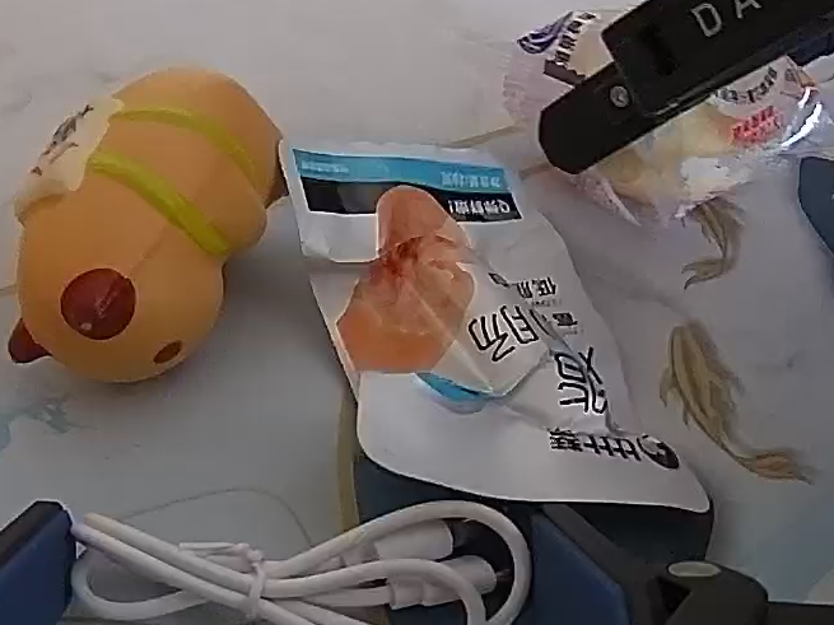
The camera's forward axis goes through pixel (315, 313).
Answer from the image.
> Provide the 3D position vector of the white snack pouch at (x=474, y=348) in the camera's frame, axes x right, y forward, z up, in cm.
(3.5, 18.7, -1.1)
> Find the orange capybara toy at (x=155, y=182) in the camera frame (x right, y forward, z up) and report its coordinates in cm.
(-2.8, 18.3, 2.1)
